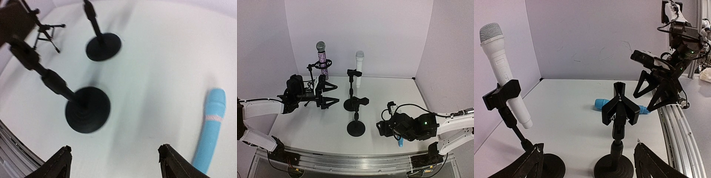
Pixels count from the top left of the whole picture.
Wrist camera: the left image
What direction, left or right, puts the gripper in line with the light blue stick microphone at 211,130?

right

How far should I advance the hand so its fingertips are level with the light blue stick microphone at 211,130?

6.5 centimetres

